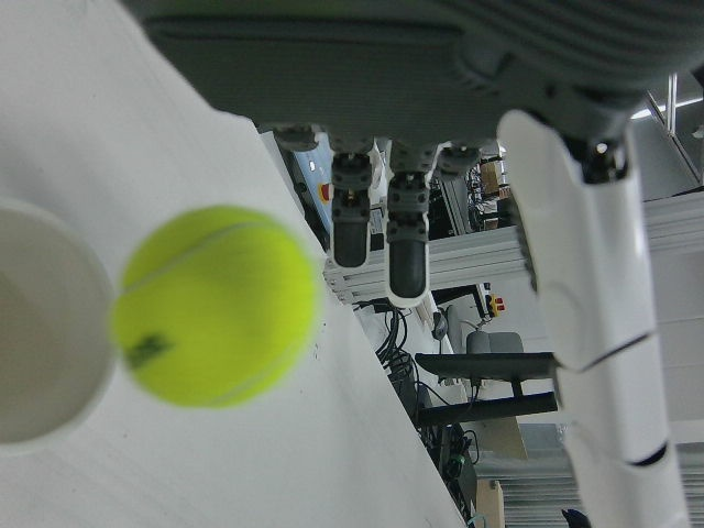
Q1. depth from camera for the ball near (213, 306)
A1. ~0.171 meters

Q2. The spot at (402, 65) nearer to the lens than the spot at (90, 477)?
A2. yes

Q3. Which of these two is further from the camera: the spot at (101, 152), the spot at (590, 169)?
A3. the spot at (101, 152)

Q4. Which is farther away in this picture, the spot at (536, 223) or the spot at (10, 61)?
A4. the spot at (10, 61)

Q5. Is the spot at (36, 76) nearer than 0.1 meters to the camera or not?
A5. no

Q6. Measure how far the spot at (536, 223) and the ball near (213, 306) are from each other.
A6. ~0.117 meters

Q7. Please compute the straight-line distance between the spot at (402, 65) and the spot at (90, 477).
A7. ~0.330 meters

